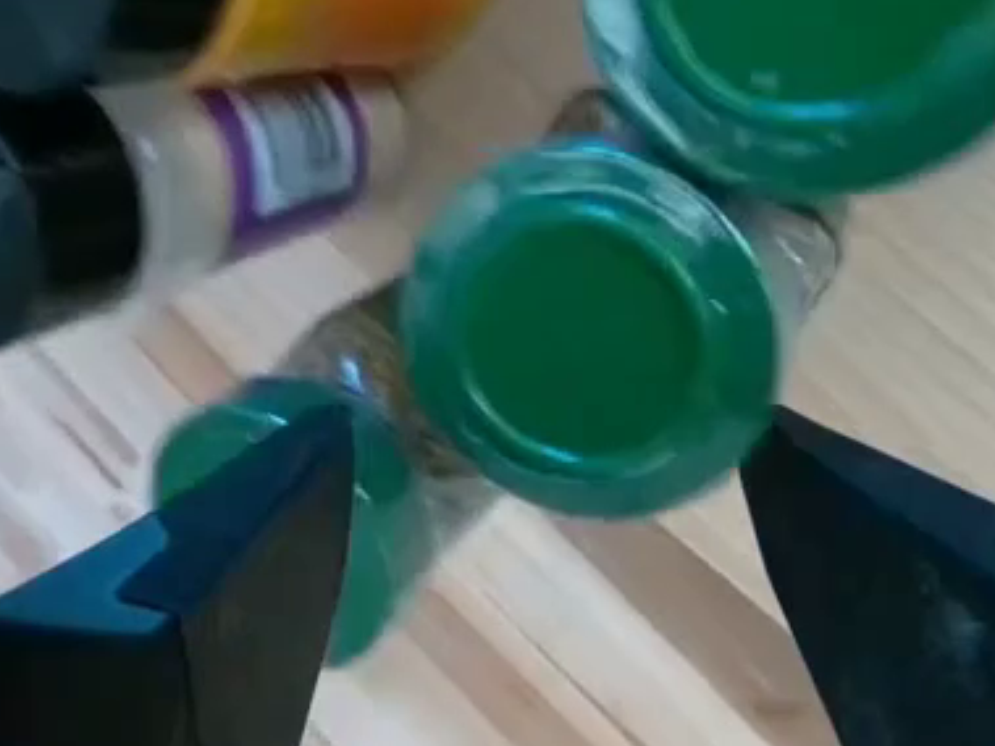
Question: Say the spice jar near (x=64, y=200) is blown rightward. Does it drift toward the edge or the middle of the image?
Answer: the middle

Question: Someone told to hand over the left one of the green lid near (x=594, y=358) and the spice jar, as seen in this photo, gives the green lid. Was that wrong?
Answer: yes

